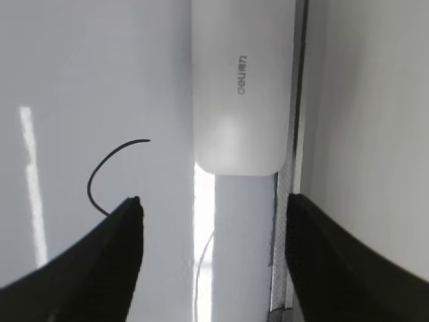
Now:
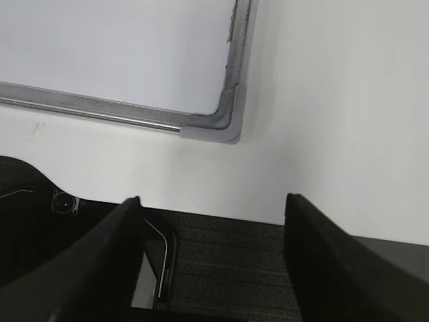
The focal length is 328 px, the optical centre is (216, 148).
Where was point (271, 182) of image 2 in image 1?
out of view
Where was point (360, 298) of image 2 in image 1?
on the gripper
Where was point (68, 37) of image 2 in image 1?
hidden
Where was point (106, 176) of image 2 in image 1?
out of view
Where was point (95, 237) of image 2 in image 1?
on the gripper
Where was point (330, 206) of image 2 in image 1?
out of view
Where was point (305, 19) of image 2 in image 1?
[348, 223]
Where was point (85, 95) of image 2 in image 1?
out of view
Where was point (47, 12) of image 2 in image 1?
hidden
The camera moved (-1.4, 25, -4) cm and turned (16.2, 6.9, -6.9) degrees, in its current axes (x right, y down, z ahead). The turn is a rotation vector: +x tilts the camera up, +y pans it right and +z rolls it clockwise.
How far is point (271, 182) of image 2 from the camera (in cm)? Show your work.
Match in image 1: out of view, so can't triangulate
Depth ≈ 27.2 cm
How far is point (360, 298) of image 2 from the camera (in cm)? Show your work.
Match in image 1: it moves with the camera, so can't triangulate
Depth ≈ 6.3 cm
